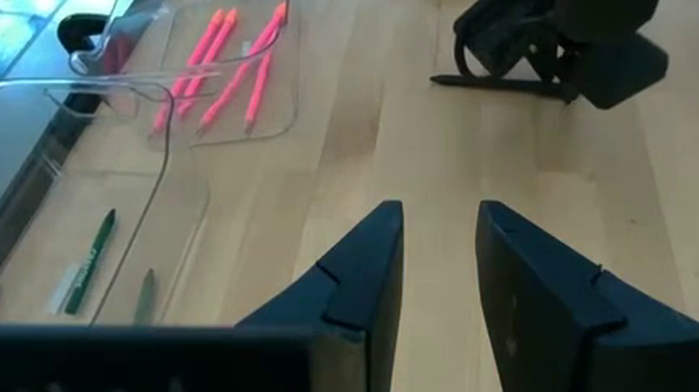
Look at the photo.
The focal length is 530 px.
<question>The pen at [88, 268]: how far above or below the gripper axis, as the wrist camera sees it?</question>
<answer>down 18.1 centimeters</answer>
<question>Is the pen at [88, 268] sitting left or right of the fingertips?</question>
<answer>left</answer>
<question>How much farther forward along the gripper's pointing direction is the pen at [88, 268] than the fingertips?</question>
<answer>roughly 25.4 centimeters</answer>
